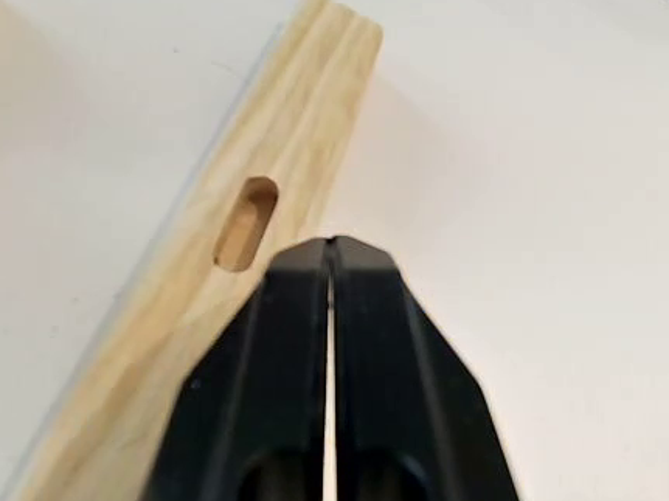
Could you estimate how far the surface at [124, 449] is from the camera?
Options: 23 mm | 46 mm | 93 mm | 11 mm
93 mm
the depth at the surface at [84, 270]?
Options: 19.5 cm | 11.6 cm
11.6 cm
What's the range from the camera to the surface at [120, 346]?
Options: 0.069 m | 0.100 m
0.100 m
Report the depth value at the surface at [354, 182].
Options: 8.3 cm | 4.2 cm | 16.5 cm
16.5 cm
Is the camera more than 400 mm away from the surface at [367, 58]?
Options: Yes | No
No
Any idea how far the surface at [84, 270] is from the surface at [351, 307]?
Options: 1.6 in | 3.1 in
3.1 in
